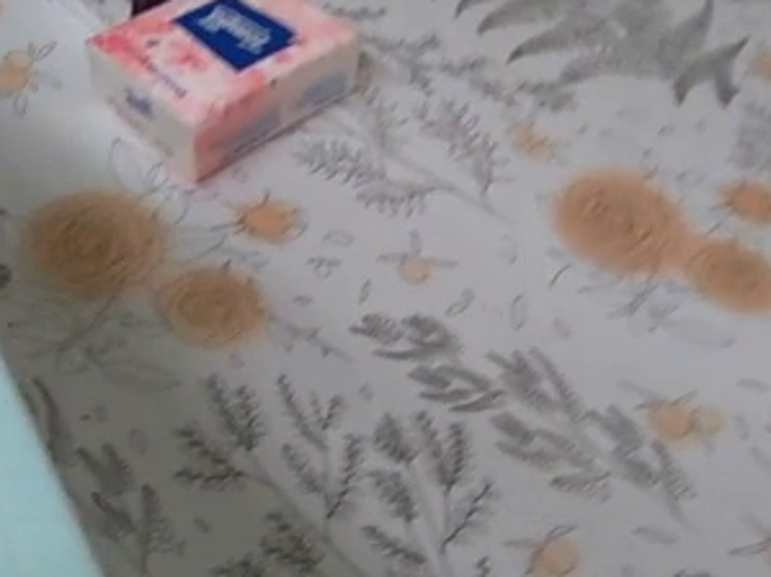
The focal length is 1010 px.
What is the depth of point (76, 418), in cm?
26.7
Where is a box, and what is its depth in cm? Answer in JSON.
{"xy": [217, 70], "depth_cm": 31.3}
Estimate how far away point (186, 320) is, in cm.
29.1
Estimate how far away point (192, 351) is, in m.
0.286
